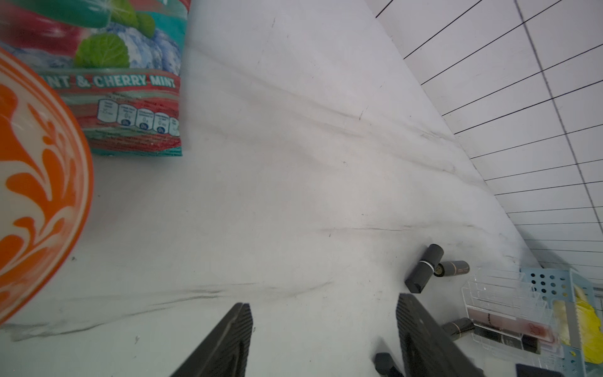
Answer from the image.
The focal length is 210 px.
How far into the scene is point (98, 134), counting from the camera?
Approx. 12.3 cm
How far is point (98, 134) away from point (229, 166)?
Approx. 7.5 cm
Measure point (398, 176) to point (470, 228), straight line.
Approx. 22.9 cm
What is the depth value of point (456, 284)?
Approx. 34.9 cm
